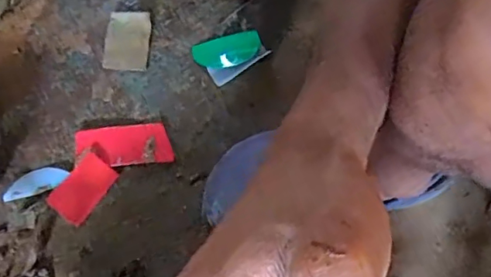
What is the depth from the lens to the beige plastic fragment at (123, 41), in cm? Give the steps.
Opposite edges: (127, 11), (127, 71)
Actual span across the view ≈ 7.5 cm
Span in pixels = 71 − 11 = 60 px
Focal length ≈ 520 px
Distance = focal length × actual span / span in pixels = 520 × 7.5 / 60 = 65.0 cm
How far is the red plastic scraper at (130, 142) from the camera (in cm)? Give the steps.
Opposite edges: (75, 150), (170, 141)
Actual span across the view ≈ 11.2 cm
Span in pixels = √((170 − 75)² + (150 − 141)²) = 95 px
Distance = focal length × actual span / span in pixels = 520 × 11.2 / 95 = 61.3 cm
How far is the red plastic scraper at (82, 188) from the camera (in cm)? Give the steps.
Opposite edges: (106, 162), (60, 216)
Actual span across the view ≈ 8.1 cm
Span in pixels = √((106 − 60)² + (216 − 162)²) = 71 px
Distance = focal length × actual span / span in pixels = 520 × 8.1 / 71 = 59.3 cm
